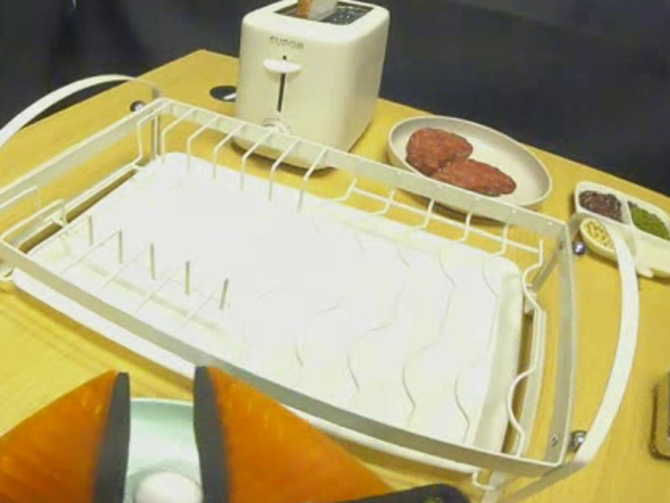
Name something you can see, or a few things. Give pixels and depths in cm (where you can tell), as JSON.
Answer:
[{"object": "white-bowled spoon", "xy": [166, 495]}, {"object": "dish rack", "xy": [284, 279], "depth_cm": 38.8}]

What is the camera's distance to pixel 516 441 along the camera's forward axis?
0.30 meters

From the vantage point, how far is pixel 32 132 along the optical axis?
1.629 feet

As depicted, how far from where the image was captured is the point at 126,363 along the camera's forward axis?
29.7 centimetres

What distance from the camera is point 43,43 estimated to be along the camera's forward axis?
809 mm

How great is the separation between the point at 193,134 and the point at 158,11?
0.47 m

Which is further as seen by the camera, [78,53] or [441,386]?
[78,53]

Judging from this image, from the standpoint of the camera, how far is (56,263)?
35.0 cm

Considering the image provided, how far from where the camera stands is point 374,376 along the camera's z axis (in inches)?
12.93

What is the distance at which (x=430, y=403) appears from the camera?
0.32m

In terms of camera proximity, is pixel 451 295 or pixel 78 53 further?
pixel 78 53

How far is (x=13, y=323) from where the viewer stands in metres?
0.29

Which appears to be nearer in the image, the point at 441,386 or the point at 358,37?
the point at 441,386

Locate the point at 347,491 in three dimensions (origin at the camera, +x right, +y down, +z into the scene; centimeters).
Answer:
(0.6, 5.5, 9.5)

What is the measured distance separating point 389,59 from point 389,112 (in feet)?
0.43

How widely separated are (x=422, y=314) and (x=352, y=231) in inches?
4.38

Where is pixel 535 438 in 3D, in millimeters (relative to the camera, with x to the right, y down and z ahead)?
(144, 145, 314)

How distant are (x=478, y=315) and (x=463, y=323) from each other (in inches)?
0.68
